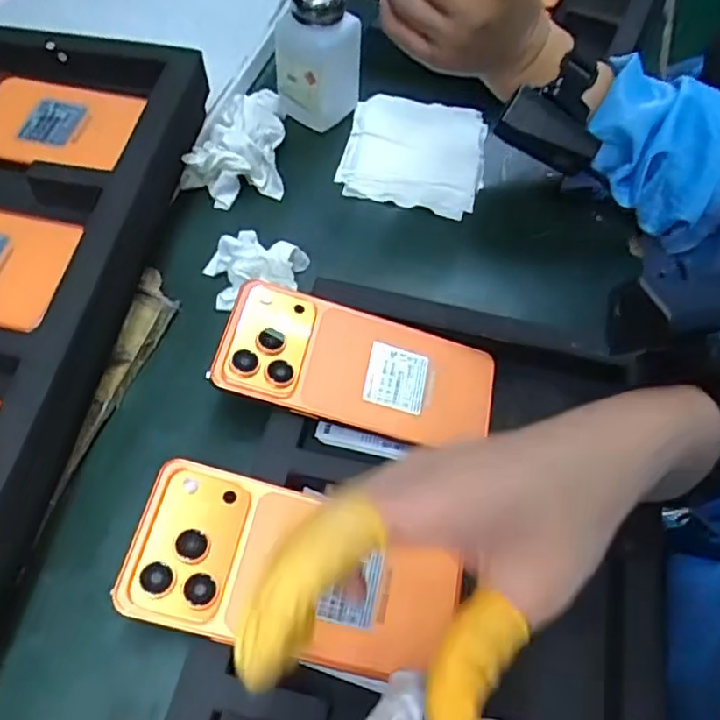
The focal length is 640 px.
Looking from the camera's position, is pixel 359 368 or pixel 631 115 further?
pixel 631 115

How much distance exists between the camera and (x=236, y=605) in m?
0.297

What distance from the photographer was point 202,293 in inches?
17.59

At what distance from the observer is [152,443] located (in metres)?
0.392

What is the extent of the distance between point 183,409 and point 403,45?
0.281m

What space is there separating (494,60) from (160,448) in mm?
334

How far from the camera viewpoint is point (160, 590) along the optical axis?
292mm

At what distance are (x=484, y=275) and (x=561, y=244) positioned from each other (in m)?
0.061

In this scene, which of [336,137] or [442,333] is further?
[336,137]

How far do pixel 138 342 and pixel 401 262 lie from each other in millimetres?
209

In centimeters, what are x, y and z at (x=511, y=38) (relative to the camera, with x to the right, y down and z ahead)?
(9.8, -20.8, 41.3)

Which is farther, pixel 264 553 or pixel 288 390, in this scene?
pixel 288 390

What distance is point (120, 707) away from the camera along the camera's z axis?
0.310 meters

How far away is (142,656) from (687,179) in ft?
1.458

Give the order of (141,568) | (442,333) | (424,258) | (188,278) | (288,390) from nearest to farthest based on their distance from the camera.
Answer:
(141,568) → (288,390) → (442,333) → (188,278) → (424,258)

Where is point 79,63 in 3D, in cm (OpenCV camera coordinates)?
(-19.0, -20.1, 43.2)

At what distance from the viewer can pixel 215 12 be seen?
61.5 cm

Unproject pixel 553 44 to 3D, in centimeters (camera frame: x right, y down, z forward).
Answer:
(13.3, -21.8, 44.0)

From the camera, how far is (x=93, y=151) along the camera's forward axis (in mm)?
403

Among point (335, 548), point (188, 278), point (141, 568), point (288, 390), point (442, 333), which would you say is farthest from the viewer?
point (188, 278)

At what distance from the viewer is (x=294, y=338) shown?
0.376m

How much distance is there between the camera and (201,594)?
11.63 inches

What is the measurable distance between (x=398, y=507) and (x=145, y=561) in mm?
160
